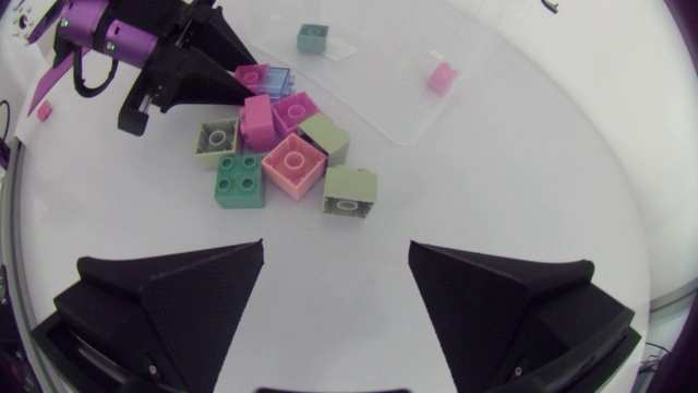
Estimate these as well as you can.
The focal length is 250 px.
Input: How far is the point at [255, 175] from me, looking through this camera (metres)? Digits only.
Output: 0.156
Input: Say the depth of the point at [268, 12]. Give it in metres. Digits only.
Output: 0.301
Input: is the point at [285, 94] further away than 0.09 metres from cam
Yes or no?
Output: yes
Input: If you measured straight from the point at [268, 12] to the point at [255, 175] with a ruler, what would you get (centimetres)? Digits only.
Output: 29.8
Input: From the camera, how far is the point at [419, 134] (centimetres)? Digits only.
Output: 21.1
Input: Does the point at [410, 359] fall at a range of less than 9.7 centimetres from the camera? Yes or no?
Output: no
